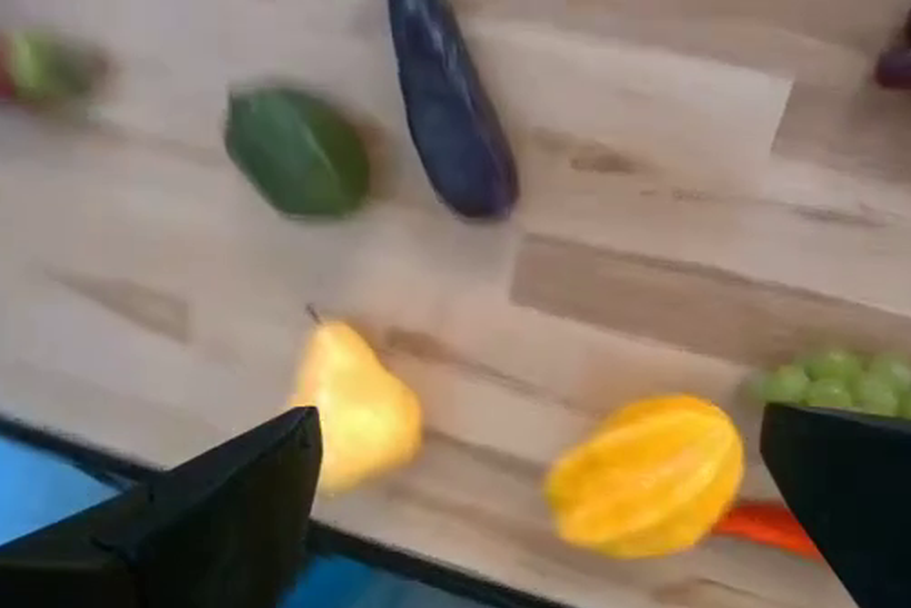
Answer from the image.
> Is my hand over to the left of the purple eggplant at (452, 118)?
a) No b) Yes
a
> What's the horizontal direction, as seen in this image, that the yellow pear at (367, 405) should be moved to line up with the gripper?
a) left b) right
b
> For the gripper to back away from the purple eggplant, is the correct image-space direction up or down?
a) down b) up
a
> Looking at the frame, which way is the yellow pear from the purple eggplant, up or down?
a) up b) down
b
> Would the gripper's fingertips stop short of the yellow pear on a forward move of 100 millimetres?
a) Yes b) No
a
